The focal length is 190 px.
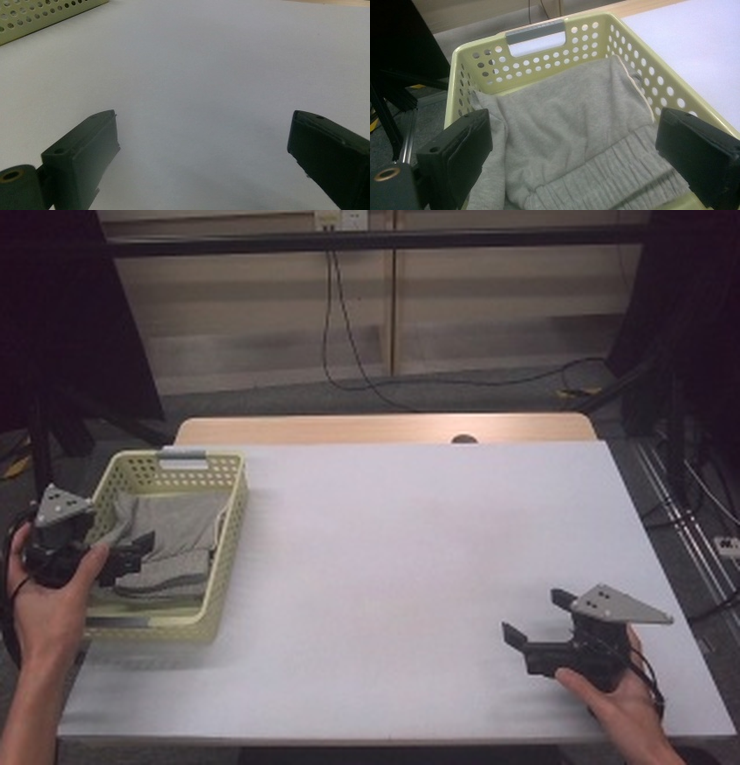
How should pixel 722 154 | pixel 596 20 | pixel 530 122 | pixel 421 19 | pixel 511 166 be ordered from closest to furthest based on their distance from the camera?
pixel 722 154 → pixel 511 166 → pixel 530 122 → pixel 596 20 → pixel 421 19

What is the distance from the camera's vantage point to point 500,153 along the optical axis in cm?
19.4

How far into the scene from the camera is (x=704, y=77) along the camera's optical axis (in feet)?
0.907

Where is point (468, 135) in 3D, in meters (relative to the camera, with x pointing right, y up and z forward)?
(-0.034, -0.012, 0.073)

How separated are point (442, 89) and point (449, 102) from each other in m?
1.158

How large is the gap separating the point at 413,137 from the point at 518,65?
1094mm

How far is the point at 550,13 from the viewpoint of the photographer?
1.497 meters

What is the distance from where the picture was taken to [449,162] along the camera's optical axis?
61 mm

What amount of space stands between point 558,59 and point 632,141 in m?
0.165

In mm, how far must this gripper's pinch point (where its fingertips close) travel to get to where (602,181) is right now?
81

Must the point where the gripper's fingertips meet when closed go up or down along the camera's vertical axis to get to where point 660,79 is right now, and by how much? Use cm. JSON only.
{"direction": "up", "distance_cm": 3.2}

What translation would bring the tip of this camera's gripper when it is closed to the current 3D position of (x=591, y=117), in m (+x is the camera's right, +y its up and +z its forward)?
(0.028, -0.006, 0.085)

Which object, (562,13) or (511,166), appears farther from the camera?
(562,13)

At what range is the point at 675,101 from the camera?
0.174 m

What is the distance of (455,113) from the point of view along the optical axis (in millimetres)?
175

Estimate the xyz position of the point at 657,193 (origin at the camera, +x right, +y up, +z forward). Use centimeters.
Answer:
(8.6, -7.4, 15.8)

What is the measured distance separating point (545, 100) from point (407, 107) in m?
1.279

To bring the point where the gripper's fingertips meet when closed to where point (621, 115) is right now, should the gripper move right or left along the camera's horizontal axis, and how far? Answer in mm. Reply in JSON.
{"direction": "right", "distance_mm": 56}

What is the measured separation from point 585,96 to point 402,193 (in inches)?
7.36

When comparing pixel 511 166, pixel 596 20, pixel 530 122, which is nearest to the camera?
pixel 511 166

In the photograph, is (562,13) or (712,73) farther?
(562,13)

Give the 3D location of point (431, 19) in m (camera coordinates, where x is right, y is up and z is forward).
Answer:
(-0.780, 0.538, 1.184)

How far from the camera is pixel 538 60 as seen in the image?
27.7 cm

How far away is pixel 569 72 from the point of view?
0.256 metres

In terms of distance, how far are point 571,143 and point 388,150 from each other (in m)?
1.245

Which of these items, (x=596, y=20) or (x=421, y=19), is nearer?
(x=596, y=20)

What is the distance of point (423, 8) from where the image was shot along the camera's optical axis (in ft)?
3.699
